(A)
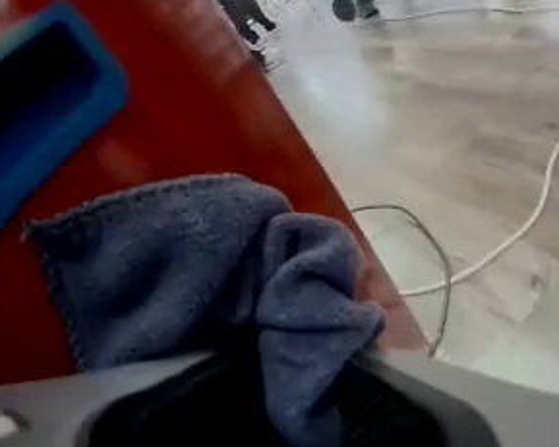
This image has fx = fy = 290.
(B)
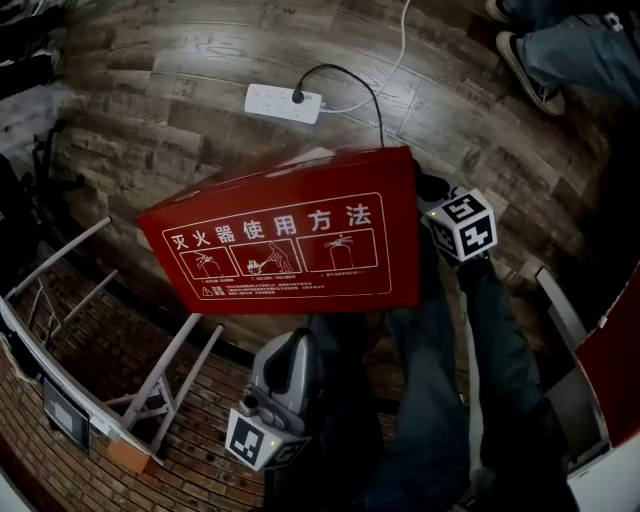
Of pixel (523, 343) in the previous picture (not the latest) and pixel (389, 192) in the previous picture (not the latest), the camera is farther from pixel (389, 192) in the previous picture (not the latest).
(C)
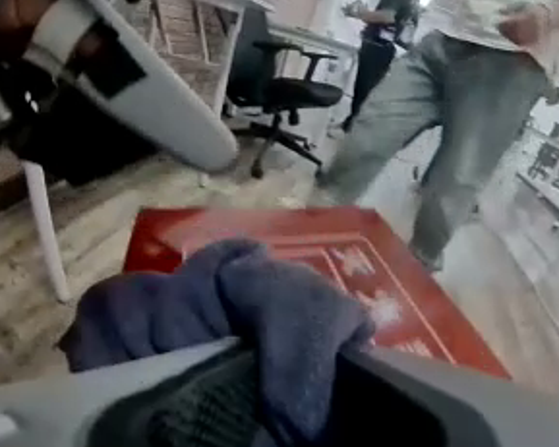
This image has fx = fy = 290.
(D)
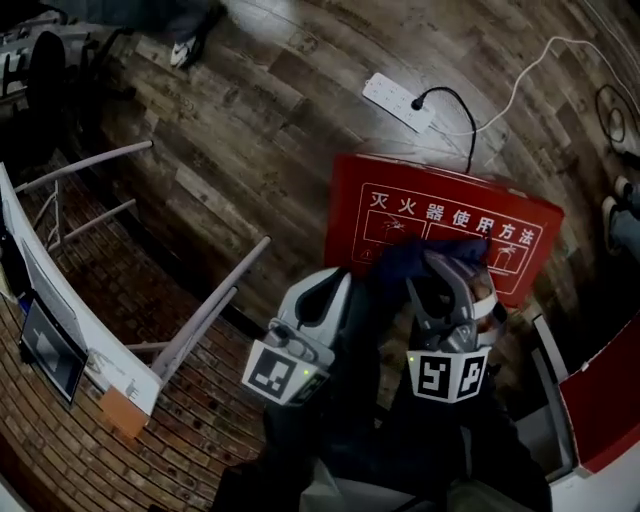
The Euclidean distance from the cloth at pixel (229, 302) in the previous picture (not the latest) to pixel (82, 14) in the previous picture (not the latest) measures 12 cm.
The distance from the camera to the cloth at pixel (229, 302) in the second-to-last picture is 11 cm.
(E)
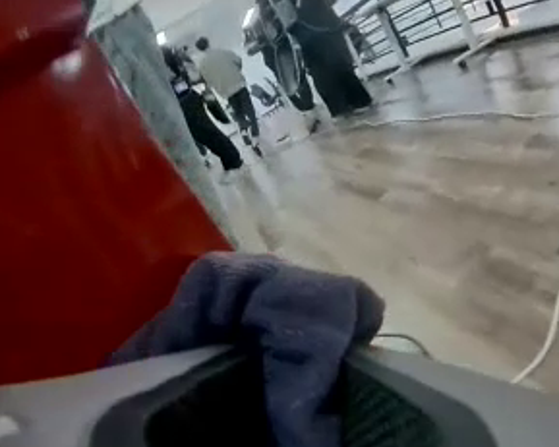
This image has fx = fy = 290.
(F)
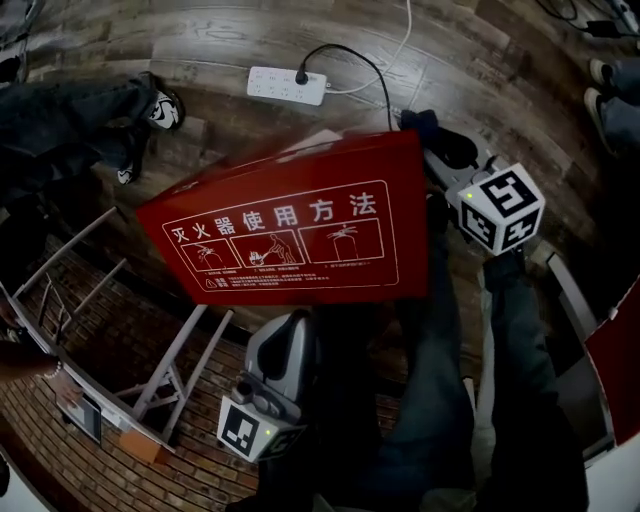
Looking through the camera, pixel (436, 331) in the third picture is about 15 cm away.
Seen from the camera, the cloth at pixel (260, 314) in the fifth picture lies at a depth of 10 cm.
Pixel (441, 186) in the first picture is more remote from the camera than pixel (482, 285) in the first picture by 14 cm.
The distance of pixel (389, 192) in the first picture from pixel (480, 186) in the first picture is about 17 cm.
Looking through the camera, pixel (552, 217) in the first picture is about 32 cm away.
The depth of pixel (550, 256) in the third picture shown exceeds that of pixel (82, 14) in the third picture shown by 153 cm.
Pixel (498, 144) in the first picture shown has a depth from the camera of 45 cm.
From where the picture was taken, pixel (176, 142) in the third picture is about 12 cm away.
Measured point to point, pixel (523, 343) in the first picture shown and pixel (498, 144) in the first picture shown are 37 cm apart.
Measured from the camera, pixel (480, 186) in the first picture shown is 43 cm away.
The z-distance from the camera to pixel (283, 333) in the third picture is 9 cm.
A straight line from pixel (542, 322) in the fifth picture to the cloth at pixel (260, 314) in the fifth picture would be 51 cm long.
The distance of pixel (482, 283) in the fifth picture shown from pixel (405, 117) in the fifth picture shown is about 134 cm.
